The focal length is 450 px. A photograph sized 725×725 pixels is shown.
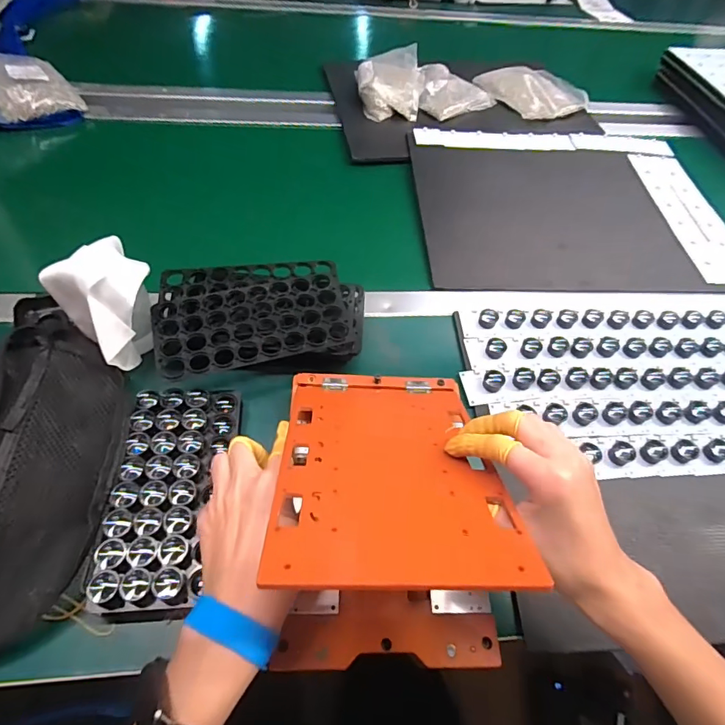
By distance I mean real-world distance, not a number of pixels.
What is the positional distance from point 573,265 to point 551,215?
11.2 centimetres

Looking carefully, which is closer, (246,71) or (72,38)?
(72,38)

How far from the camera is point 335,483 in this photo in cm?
31.4

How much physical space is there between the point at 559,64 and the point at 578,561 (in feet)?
4.780

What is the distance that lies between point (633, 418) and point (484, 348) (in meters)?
0.173

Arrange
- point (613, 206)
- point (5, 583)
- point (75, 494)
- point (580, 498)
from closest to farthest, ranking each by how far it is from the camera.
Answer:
point (580, 498)
point (5, 583)
point (75, 494)
point (613, 206)

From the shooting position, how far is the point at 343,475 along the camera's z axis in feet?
1.061

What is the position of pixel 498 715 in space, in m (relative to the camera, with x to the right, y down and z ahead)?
(0.249, 0.647, 0.828)

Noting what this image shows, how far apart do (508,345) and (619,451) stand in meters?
0.161

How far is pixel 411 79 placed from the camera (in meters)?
0.817

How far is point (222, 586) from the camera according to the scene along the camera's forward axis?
288 millimetres

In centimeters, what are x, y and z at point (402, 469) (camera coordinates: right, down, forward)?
(3.0, 8.0, 33.6)

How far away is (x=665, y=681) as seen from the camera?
0.939 ft

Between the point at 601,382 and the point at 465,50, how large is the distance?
118.7 cm

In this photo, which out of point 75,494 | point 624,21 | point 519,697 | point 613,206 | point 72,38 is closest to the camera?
point 75,494

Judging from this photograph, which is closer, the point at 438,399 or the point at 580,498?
the point at 580,498

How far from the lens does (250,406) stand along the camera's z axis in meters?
0.483

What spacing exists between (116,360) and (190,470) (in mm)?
142

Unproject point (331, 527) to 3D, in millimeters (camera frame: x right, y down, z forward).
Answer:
(-19, 101, 275)

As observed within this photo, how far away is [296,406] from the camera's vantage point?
0.416 m

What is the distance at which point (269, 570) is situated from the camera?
243 mm

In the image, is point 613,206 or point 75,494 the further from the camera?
point 613,206

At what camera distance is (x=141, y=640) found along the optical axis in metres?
0.356
